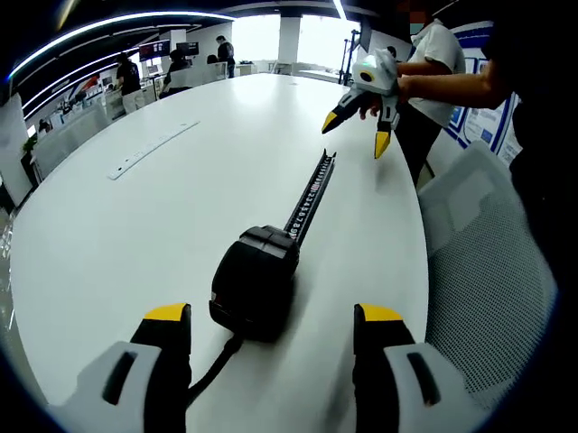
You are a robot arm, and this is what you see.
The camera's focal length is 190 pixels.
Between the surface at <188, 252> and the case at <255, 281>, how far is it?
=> distance from the case at <255, 281> to the surface at <188, 252> is roughly 13.1 cm
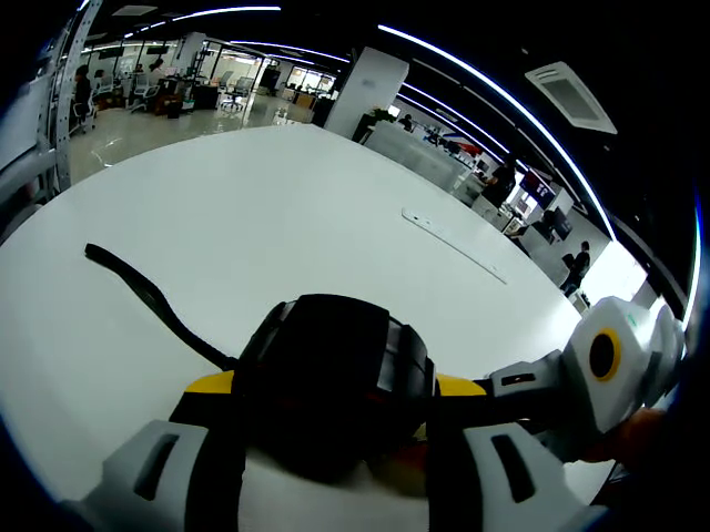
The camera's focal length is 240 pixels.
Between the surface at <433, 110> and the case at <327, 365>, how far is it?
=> distance from the case at <327, 365> to the surface at <433, 110> is roughly 658.3 cm
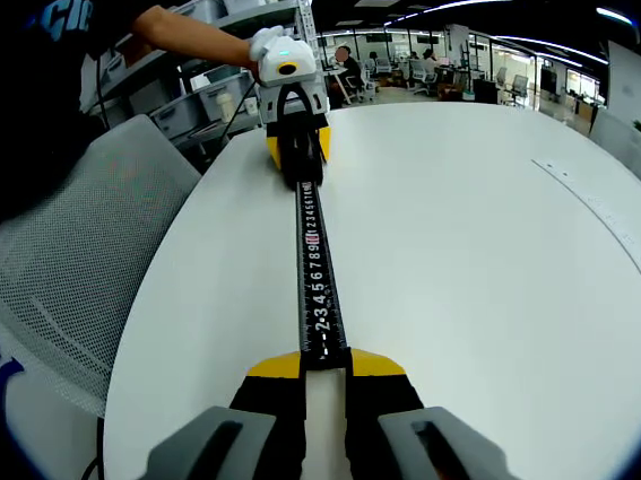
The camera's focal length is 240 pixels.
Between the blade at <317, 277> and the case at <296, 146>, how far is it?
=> distance from the case at <296, 146> to the blade at <317, 277> is roughly 16.6 cm
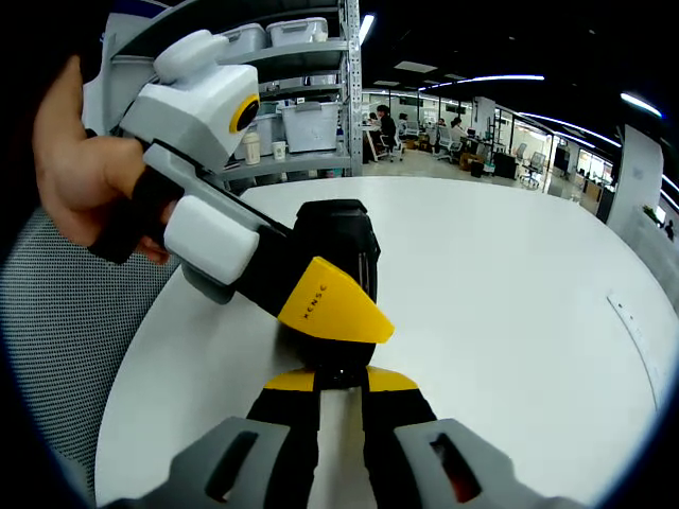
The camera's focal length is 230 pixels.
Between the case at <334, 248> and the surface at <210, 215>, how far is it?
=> distance from the surface at <210, 215> to the case at <334, 248> is roughly 5.8 cm
